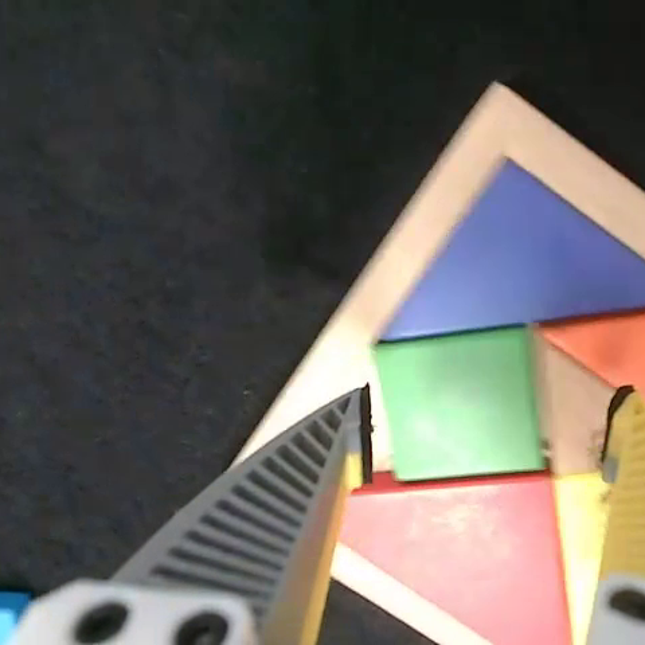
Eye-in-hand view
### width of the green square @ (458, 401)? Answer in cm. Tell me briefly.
Close to 3.4 cm.

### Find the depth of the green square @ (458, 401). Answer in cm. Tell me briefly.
It's about 14.0 cm away.

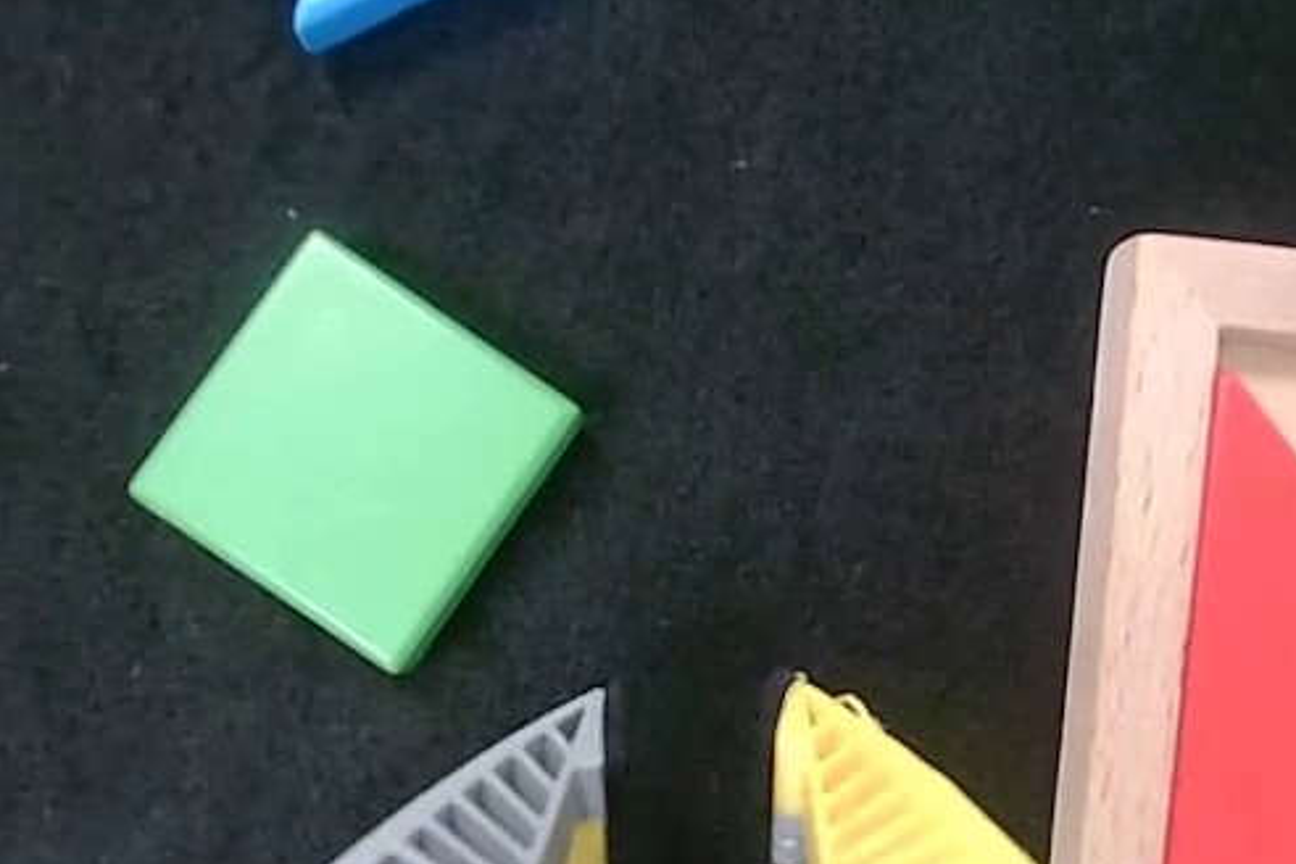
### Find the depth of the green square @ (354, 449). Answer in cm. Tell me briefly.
It's about 12.7 cm away.

